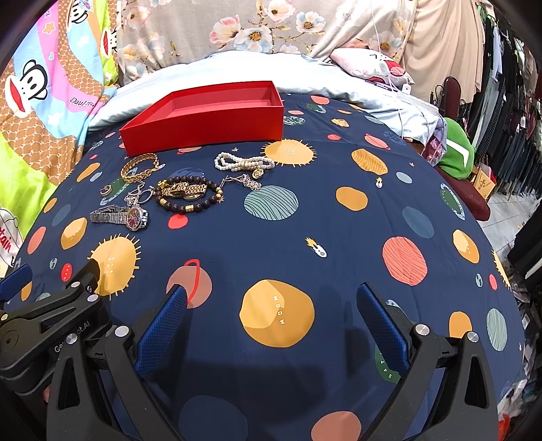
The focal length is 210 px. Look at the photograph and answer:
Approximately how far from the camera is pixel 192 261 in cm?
15.0

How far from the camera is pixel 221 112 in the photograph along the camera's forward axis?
0.757 feet

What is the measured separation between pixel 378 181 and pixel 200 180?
201mm

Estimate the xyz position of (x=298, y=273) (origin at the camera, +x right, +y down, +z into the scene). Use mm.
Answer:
(19, 32, 145)

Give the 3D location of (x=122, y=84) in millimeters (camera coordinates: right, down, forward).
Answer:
(-847, -808, 738)

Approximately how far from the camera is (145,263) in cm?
14.6

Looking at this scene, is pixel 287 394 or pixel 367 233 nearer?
pixel 287 394

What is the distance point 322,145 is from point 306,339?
24.7cm

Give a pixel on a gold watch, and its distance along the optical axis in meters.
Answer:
(187, 194), 0.193 meters

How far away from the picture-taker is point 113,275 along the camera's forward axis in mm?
135

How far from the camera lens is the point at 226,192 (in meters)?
0.203

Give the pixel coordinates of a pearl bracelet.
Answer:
(242, 162)

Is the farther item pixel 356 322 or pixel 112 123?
pixel 112 123

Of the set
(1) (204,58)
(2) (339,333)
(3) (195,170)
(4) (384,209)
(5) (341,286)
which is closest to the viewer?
(2) (339,333)

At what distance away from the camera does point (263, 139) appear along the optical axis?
0.877 feet

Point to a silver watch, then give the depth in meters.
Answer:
(120, 216), 0.173 meters

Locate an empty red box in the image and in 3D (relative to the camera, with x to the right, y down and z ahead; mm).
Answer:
[206, 117], at (-84, -142, 233)

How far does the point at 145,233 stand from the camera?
0.166 meters

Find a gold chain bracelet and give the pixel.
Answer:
[139, 168]

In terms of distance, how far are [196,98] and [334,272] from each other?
0.473m

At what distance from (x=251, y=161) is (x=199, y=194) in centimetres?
6.9

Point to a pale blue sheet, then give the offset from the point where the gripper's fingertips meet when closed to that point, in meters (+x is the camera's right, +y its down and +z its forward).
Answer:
(237,67), offset (-0.151, -0.731, 0.575)

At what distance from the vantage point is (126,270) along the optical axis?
0.459 ft
